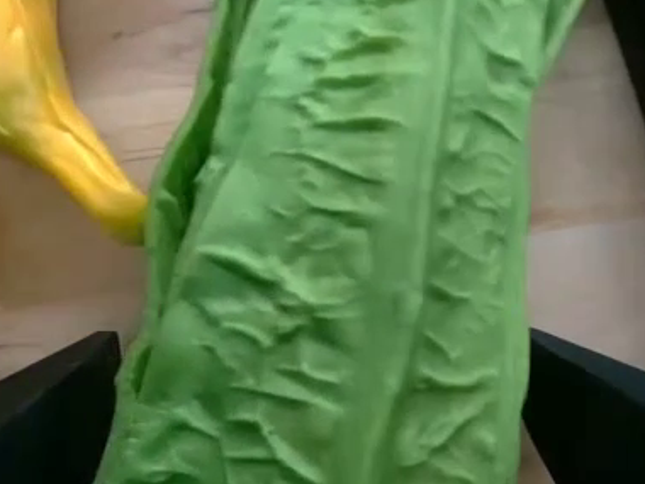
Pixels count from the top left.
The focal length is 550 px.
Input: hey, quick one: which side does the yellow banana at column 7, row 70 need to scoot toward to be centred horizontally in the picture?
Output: right
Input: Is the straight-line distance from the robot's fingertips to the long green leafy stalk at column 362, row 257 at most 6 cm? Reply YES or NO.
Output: YES
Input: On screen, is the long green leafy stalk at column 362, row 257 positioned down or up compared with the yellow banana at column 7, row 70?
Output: down
